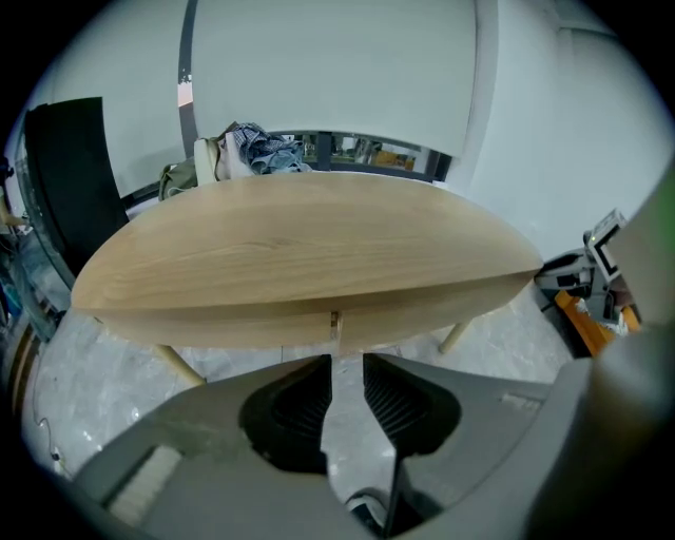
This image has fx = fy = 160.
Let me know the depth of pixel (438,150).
approximately 29.4 inches
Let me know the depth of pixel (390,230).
approximately 6.1 inches
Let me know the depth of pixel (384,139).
approximately 29.9 inches
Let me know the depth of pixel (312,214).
approximately 6.8 inches
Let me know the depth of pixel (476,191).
approximately 31.7 inches
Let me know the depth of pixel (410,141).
approximately 28.6 inches
